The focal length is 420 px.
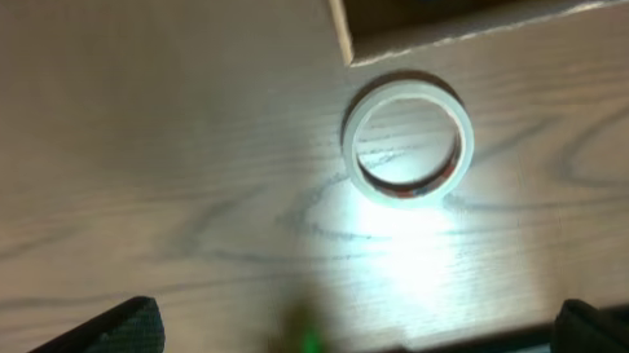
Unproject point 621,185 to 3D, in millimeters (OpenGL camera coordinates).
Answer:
(244, -7, -311)

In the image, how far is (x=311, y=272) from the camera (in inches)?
13.71

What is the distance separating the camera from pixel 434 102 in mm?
288

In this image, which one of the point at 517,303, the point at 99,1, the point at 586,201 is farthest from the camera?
the point at 517,303

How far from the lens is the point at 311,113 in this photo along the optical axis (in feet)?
0.964

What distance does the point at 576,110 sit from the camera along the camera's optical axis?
0.944ft

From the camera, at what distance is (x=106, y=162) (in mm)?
312

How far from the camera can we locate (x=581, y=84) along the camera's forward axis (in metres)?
0.280

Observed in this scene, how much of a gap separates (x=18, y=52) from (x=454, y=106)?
0.285 metres

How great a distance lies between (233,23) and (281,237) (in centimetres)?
16.0

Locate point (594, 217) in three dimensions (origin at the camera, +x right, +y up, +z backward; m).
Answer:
(0.230, -0.034, -0.323)

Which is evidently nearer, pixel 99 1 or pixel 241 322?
pixel 99 1

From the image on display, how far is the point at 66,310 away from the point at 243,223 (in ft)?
0.570

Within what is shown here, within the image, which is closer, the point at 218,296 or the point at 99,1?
the point at 99,1

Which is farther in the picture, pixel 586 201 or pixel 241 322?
pixel 241 322

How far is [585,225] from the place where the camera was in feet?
1.070

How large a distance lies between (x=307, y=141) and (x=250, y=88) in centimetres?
5.3

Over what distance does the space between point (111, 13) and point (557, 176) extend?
1.088 feet

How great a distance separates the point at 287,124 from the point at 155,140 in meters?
0.093

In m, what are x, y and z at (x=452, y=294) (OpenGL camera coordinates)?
(0.120, -0.102, -0.355)

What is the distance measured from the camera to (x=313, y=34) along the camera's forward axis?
273mm

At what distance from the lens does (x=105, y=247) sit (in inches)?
13.46

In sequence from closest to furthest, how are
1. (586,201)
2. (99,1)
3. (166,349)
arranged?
1. (99,1)
2. (586,201)
3. (166,349)
